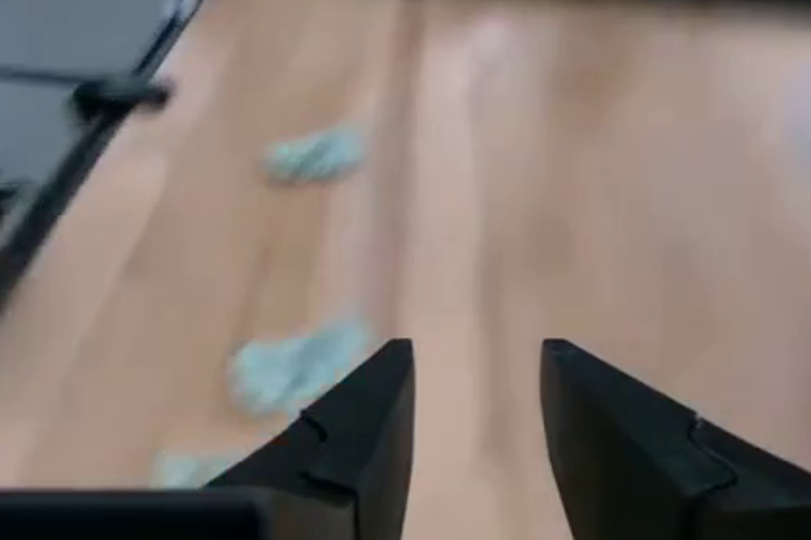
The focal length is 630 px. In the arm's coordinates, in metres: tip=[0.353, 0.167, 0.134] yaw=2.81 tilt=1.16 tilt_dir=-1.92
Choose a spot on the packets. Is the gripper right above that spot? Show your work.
Packets: at (298, 366)
Going straight down, the gripper lands: below the image
Error right in the image ≈ -0.055 m
Error up in the image ≈ 0.095 m
Image right, in the arm's axes = (cos(yaw), sin(yaw)) = (cos(2.81), sin(2.81)) = (-0.946, 0.326)
Image up, in the arm's axes = (-sin(yaw), cos(yaw)) = (-0.326, -0.946)
Move = error right * image right + error up * image up = -0.055 * (-0.946, 0.326) + 0.095 * (-0.326, -0.946) = (0.021, -0.108) m
Goal = tip + move = (0.353, 0.167) + (0.021, -0.108) = (0.374, 0.059) m
Distance to move = sqrt(0.021^2 + (-0.108)^2) = 0.110 m
Lined up (within 0.02 m)? 0.110 >= 0.02, so no
